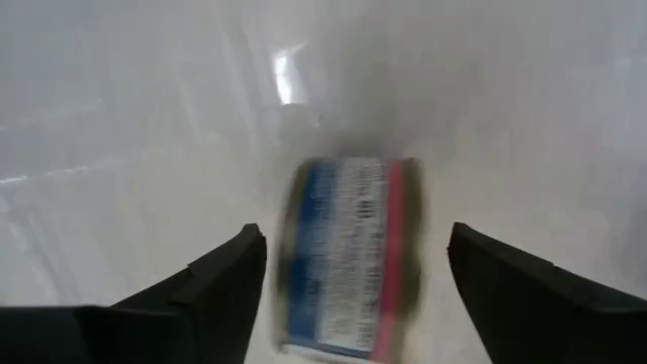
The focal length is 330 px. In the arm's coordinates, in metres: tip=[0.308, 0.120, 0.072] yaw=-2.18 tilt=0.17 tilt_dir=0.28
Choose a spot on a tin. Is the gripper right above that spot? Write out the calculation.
Tin: at (348, 258)
Spot straight below the gripper: (356, 242)
Offset right in the picture ≈ -0.002 m
Offset up in the picture ≈ -0.003 m
Picture right, in the arm's axes = (cos(yaw), sin(yaw)) = (cos(-2.18), sin(-2.18)) = (-0.572, -0.820)
Picture up, in the arm's axes = (-sin(yaw), cos(yaw)) = (0.820, -0.572)
Move = offset right * picture right + offset up * picture up = -0.002 * (-0.572, -0.820) + (-0.003) * (0.820, -0.572) = (-0.001, 0.003) m
New position = tip + move = (0.308, 0.120) + (-0.001, 0.003) = (0.307, 0.123) m
Distance to move = sqrt((-0.001)^2 + 0.003^2) = 0.003 m
Lined up (within 0.02 m)? 0.003 < 0.02, so yes
